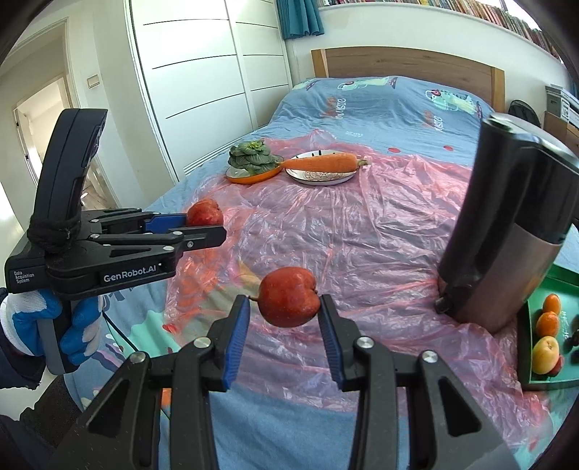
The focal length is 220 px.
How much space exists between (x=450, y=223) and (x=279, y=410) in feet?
1.208

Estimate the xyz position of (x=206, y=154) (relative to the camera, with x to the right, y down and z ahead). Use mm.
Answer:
(-444, -516, 1181)

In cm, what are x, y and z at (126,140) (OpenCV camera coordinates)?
(-102.0, -67.3, 107.5)

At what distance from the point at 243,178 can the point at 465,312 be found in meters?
0.549

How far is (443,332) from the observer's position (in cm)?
18.9

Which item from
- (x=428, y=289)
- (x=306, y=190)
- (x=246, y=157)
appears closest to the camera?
(x=428, y=289)

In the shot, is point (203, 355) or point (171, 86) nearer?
point (203, 355)

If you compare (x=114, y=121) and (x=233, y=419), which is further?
(x=114, y=121)

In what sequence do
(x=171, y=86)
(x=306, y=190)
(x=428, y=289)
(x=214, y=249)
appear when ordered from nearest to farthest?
(x=428, y=289) → (x=214, y=249) → (x=306, y=190) → (x=171, y=86)

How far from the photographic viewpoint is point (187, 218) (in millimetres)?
186

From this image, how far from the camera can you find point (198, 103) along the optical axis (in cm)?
100.5

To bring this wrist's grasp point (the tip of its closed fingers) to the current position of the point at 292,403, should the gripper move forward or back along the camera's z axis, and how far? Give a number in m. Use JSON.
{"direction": "forward", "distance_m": 0.055}

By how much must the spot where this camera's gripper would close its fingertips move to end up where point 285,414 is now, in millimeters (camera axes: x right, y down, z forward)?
(2, 136, 46)

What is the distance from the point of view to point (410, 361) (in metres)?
0.067

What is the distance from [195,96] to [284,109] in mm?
526

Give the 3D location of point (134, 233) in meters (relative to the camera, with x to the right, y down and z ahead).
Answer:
(-0.134, -0.009, 0.169)

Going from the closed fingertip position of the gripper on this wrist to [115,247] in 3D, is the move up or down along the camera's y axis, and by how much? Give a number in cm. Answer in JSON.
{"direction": "up", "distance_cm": 3.4}

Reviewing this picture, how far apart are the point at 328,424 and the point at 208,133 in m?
1.361

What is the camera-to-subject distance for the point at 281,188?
1.633ft

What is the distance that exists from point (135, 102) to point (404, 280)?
129.6cm

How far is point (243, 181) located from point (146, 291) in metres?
0.361

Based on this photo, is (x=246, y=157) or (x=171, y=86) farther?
(x=171, y=86)

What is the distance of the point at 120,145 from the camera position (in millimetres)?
1130

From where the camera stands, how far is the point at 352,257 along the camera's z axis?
316 mm

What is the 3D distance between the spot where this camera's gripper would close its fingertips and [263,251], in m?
0.236

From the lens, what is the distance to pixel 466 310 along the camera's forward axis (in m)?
0.189

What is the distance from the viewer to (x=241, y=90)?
121.2cm
